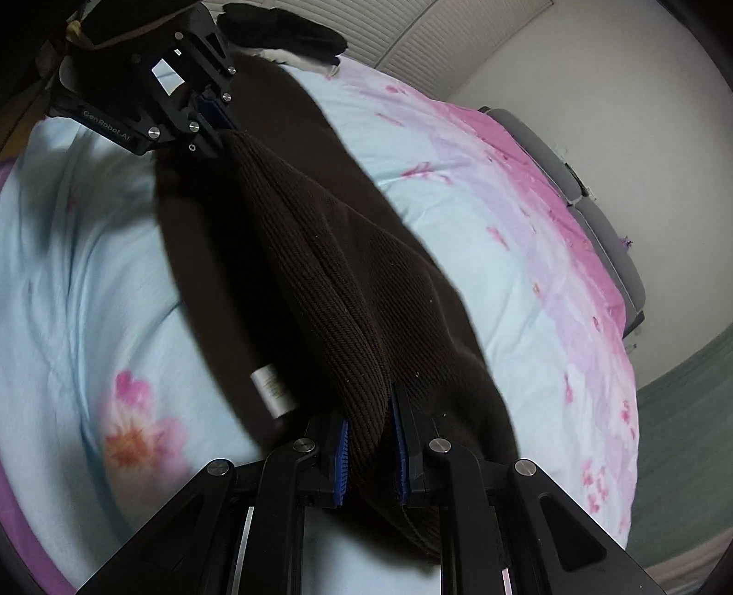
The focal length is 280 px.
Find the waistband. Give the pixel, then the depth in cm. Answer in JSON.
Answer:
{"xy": [320, 274], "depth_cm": 11.3}

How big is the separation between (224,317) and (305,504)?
10.3 centimetres

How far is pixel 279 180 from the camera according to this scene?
128 mm

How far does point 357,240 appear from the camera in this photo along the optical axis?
0.162 m

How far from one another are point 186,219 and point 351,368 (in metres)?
0.143

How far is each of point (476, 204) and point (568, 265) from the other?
1.704 ft

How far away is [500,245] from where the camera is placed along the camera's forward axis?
0.357m

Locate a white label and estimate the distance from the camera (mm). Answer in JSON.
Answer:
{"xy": [271, 389], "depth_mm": 123}

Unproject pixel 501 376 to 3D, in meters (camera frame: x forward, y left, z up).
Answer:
(0.257, -0.138, -0.079)

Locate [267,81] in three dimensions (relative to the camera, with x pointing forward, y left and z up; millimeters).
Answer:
(243, 114, 252)

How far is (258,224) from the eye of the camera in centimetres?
11.9

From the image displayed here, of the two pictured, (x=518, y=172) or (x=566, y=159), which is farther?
(x=566, y=159)

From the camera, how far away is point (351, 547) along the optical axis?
0.341ft

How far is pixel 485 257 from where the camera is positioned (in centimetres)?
33.0

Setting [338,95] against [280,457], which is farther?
[338,95]

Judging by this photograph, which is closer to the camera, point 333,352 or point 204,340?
point 333,352

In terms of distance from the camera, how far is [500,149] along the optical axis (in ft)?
3.974

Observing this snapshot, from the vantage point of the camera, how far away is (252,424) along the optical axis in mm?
113

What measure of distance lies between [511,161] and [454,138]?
802 millimetres
